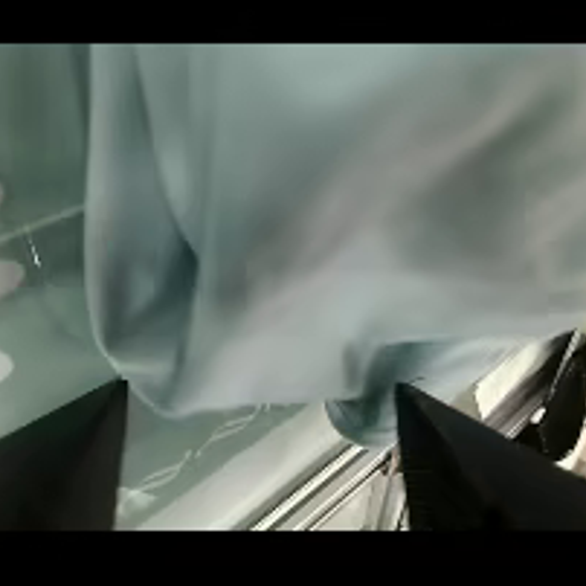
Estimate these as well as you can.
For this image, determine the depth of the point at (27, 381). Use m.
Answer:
approximately 0.183 m
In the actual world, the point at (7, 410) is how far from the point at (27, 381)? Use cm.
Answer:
approximately 0.9 cm
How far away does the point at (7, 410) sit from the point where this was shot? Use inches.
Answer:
approximately 7.2 in
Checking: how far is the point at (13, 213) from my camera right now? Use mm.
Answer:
approximately 159 mm
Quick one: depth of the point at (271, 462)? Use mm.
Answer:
approximately 310 mm
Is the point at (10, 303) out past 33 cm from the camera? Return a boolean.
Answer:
false
